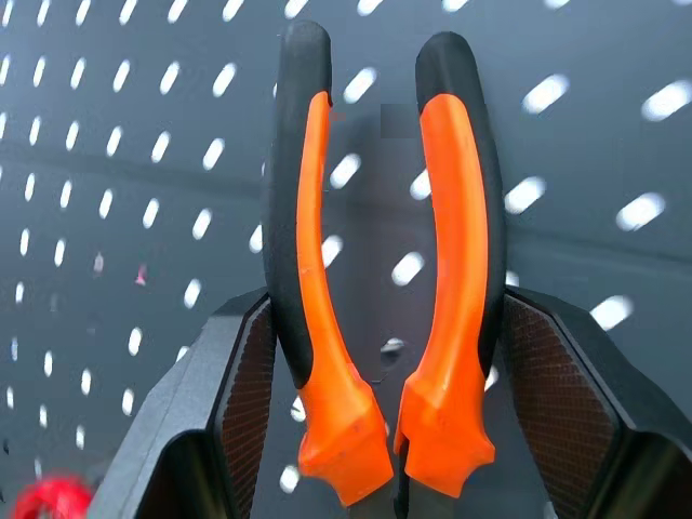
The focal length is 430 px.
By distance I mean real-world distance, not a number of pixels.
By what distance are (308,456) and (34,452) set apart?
0.163 metres

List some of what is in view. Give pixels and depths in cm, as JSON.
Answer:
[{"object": "pliers", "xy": [456, 238], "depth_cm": 8.8}]

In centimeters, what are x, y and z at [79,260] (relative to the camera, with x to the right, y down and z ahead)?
(-10.4, 0.1, 16.9)

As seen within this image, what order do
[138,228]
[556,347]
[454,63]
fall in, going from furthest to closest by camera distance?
[138,228]
[454,63]
[556,347]

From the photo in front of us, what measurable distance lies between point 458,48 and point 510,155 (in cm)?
3.0

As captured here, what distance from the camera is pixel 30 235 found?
0.594 feet

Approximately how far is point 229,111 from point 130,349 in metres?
0.094

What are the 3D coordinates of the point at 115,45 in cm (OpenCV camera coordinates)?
(-8.7, -8.1, 16.2)

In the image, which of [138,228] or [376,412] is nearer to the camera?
[376,412]

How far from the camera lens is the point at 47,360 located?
0.175 m

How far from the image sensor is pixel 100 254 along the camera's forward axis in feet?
0.538

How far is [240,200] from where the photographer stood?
0.140 meters

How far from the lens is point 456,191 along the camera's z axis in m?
0.089

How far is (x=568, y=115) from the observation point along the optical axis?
0.344ft

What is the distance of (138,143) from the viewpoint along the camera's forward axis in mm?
157

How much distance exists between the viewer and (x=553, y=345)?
72 mm

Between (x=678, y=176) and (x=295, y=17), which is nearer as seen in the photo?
(x=678, y=176)

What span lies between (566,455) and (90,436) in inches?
6.67
